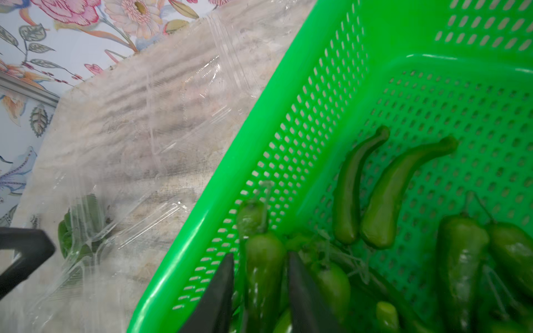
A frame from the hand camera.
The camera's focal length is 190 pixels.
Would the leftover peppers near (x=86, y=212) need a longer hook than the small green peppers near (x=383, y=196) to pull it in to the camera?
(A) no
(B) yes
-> (B)
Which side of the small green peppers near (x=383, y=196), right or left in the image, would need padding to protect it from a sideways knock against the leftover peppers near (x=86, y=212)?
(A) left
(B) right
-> (A)
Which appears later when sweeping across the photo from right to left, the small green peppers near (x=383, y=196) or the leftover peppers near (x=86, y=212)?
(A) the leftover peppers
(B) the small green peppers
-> (A)
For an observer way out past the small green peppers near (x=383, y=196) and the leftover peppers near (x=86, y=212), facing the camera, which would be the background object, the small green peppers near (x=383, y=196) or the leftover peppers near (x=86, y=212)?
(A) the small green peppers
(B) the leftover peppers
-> (A)
